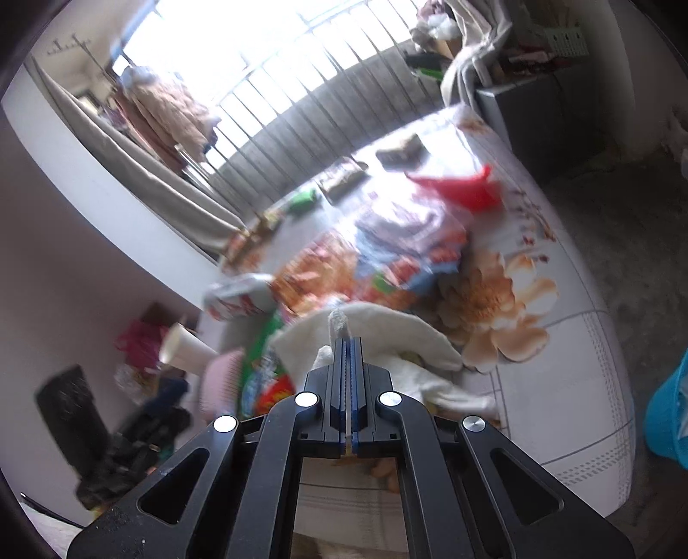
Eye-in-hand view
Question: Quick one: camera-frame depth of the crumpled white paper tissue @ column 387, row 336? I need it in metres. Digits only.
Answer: 0.18

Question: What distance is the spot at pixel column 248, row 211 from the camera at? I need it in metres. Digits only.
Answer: 2.34

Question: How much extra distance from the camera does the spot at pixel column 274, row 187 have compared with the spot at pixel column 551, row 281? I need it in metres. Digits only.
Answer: 2.04

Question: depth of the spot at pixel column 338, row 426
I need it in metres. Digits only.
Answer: 0.07

